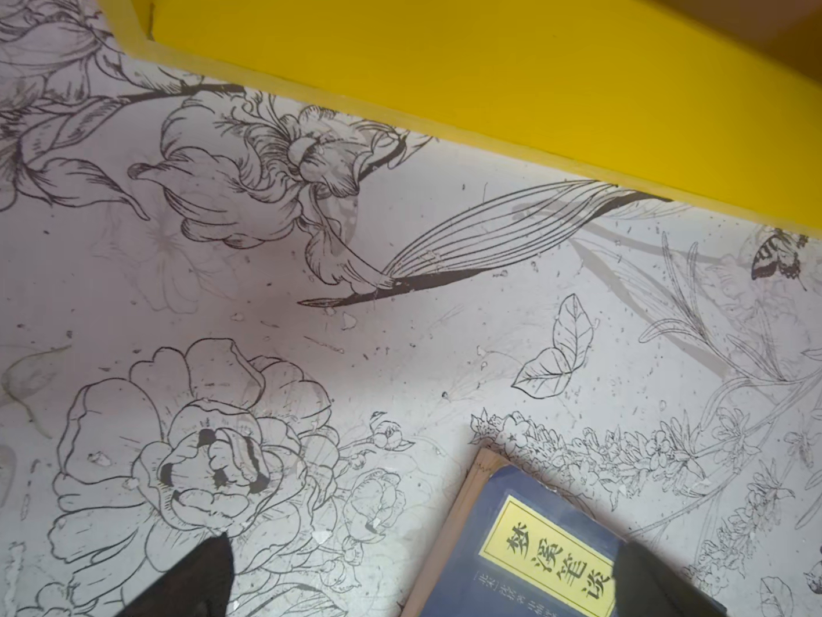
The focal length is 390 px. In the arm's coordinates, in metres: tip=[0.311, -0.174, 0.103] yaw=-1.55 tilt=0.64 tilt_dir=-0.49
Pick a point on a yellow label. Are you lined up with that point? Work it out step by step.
Yellow label: at (529, 545)
Spot straight below the gripper: (346, 475)
Error right in the picture ≈ 0.088 m
Error up in the picture ≈ -0.036 m
Picture right, in the arm's axes = (cos(yaw), sin(yaw)) = (cos(-1.55), sin(-1.55)) = (0.021, -1.000)
Picture up, in the arm's axes = (-sin(yaw), cos(yaw)) = (1.000, 0.021)
Move = error right · picture right + error up · picture up = 0.088 · (0.021, -1.000) + (-0.036) · (1.000, 0.021) = (-0.034, -0.089) m
Target = tip + move = (0.311, -0.174) + (-0.034, -0.089) = (0.277, -0.263) m
Length of the move = √((-0.034)² + (-0.089)²) = 0.095 m
Lined up (within 0.02 m)? 0.095 ≥ 0.02, so no
